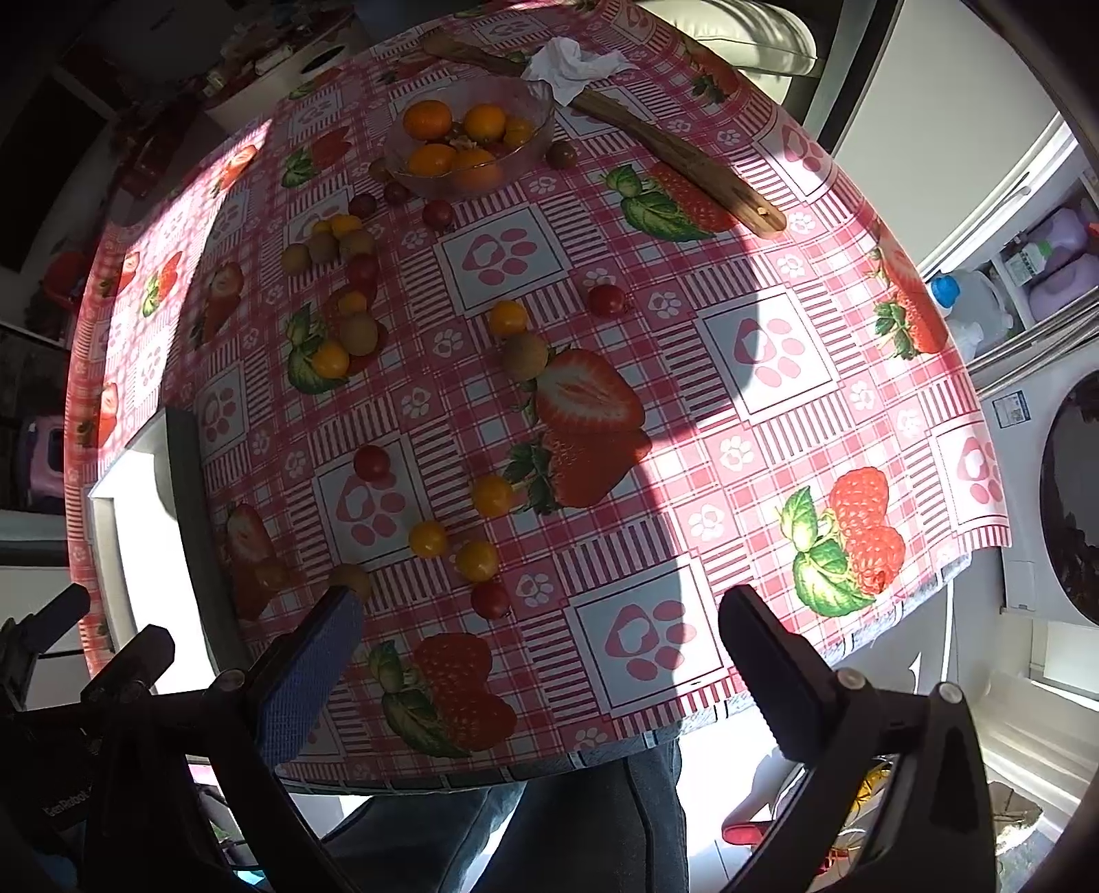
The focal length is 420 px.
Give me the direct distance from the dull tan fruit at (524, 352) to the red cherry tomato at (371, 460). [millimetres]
About 105 mm.

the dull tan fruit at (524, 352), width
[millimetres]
About 25 mm.

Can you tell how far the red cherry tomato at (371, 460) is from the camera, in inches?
About 9.0 in.

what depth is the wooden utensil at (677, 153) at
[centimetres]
About 22.9 cm.

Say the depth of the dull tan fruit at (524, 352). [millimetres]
About 217 mm.

